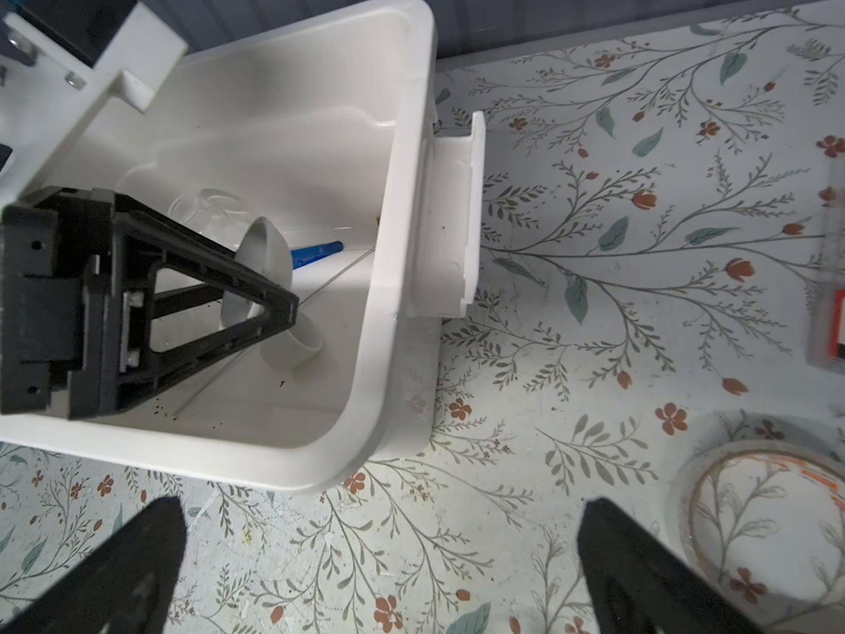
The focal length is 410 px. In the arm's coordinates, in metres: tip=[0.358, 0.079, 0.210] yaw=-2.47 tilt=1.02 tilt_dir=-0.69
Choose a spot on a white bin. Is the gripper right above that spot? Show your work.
White bin: pixel (292, 117)
Going straight down, the gripper lands at: (479, 528)
Error right in the image ~ -0.087 m
Error up in the image ~ 0.243 m
Image right, in the arm's axes = (cos(yaw), sin(yaw)) = (cos(-2.47), sin(-2.47)) = (-0.783, -0.622)
Image up, in the arm's axes = (-sin(yaw), cos(yaw)) = (0.622, -0.783)
Move = error right * image right + error up * image up = -0.087 * (-0.783, -0.622) + 0.243 * (0.622, -0.783) = (0.219, -0.136) m
Target = tip + move = (0.358, 0.079) + (0.219, -0.136) = (0.577, -0.057) m
Length of the move = sqrt(0.219**2 + (-0.136)**2) = 0.258 m
Lined up (within 0.02 m)? 0.258 >= 0.02, so no
